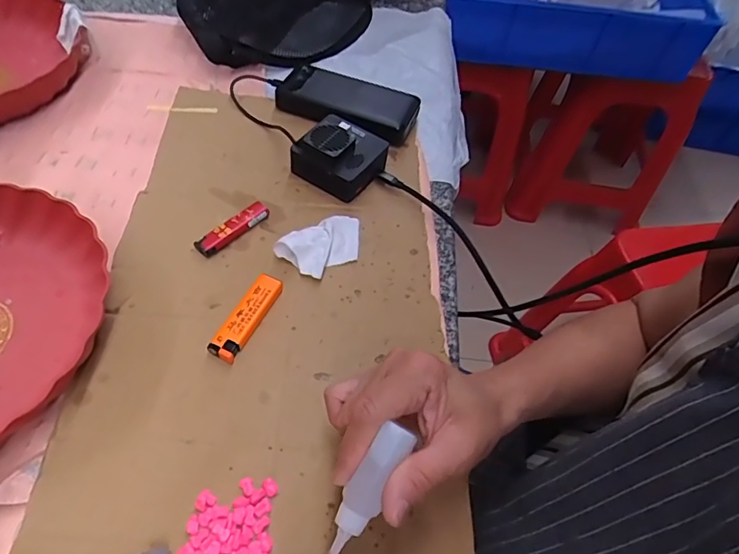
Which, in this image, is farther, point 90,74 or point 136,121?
point 90,74

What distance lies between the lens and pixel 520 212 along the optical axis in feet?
5.377

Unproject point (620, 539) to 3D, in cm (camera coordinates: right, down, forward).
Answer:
(13.9, 14.6, 28.3)

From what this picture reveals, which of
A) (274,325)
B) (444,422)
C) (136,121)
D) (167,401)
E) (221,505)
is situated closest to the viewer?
(444,422)

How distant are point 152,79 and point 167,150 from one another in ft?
0.436

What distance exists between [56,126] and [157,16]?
251 mm

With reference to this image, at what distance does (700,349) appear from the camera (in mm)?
285

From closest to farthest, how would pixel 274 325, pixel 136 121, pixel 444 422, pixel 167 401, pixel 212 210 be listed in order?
pixel 444 422, pixel 167 401, pixel 274 325, pixel 212 210, pixel 136 121

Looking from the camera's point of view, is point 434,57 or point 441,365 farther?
point 434,57

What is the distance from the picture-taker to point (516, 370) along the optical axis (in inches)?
14.15

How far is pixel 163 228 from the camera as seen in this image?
0.451m

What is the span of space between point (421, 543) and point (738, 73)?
8.022 feet

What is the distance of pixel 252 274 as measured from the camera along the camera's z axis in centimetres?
43.3

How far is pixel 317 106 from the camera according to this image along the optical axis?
0.552 metres

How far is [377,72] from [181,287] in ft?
1.222

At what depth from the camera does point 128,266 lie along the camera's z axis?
0.426 meters

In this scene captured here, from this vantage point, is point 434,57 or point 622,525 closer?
point 622,525

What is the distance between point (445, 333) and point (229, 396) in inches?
7.26

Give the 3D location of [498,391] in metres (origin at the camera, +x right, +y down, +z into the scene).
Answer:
(0.082, 0.074, 0.323)

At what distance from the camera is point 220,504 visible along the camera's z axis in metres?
0.322

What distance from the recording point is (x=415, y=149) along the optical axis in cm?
56.8

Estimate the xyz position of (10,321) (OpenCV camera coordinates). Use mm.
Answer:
(-292, 36, 390)

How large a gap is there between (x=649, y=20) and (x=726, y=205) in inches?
50.12
